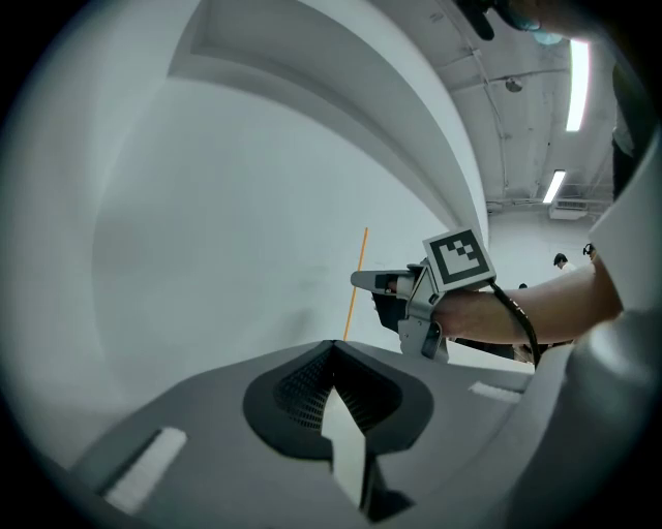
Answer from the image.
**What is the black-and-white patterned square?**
A fiducial marker

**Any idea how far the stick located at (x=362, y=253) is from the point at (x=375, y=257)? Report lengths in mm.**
61 millimeters

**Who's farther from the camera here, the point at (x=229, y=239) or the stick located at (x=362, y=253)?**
the stick located at (x=362, y=253)

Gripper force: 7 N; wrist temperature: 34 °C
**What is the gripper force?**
The gripper force is 7 N.

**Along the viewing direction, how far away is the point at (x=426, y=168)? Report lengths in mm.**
553 millimeters

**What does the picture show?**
A wide-angle view over a dark gripper shows a person's arm with a hand-held gripper device holding a thin orange stick in front of a plain pale surface.

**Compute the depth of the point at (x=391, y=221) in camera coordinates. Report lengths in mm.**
439 millimeters

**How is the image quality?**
The image has strong fisheye distortion, dark corners and a slightly soft look.

